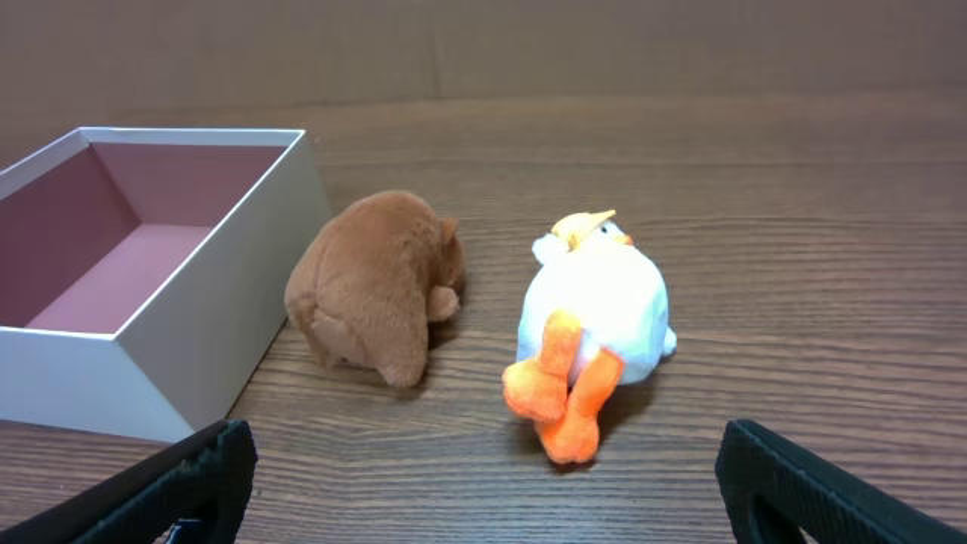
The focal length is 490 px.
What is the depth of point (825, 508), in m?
0.066
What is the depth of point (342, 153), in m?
0.513
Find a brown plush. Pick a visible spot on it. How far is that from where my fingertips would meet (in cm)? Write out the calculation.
Where the fingertips would meet: at (478, 450), depth ≈ 9.5 cm
Brown plush: at (378, 274), depth ≈ 25.3 cm
Forward = object depth - fingertip depth = 25.3 - 9.5 = 15.8 cm
Right of the fingertips ≈ -5.2 cm
Down from the fingertips ≈ -3.3 cm
Straight-line distance = √(forward² + right² + down²) = √(15.8² + (-5.2)² + (-3.3)²) = 17.0 cm
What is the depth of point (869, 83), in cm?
54.7
